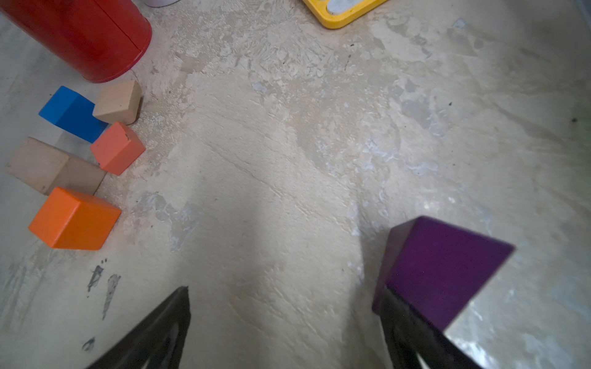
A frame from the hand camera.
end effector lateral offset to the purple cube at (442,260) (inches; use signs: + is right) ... 2
